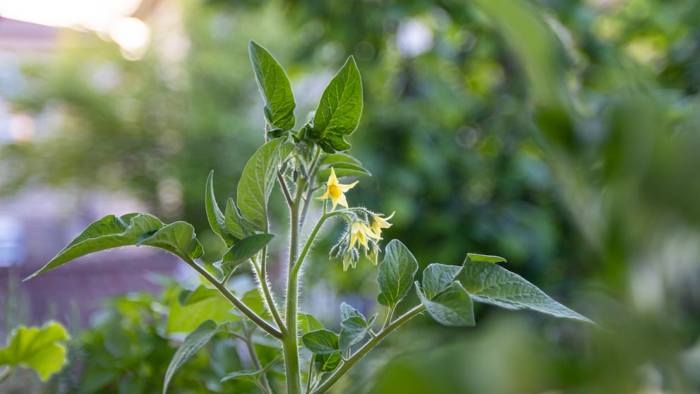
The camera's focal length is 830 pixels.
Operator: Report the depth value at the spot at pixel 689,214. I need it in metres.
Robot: 0.211 metres
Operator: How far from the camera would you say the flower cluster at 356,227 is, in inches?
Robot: 15.5 inches
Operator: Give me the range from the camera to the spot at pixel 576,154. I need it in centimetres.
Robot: 23.2 centimetres
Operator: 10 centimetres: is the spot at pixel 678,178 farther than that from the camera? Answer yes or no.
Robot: yes
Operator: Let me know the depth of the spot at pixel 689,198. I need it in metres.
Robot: 0.209 metres
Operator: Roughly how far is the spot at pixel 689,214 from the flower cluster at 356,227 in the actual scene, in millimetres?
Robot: 200 millimetres
